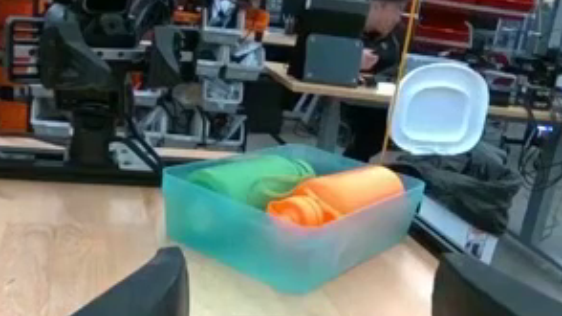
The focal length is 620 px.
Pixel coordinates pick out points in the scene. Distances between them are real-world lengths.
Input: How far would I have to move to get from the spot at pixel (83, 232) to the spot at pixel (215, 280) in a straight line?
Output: 5.9in
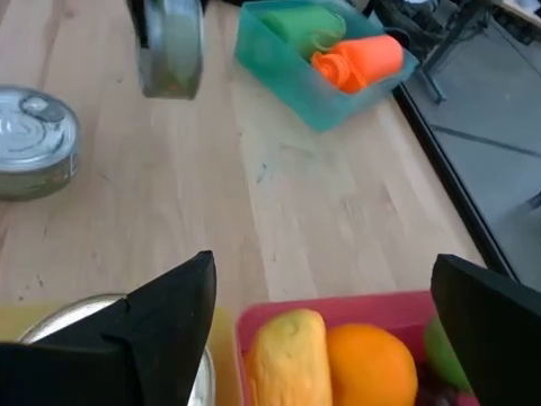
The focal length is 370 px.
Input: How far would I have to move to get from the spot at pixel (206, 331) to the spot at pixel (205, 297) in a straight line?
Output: 0.4in
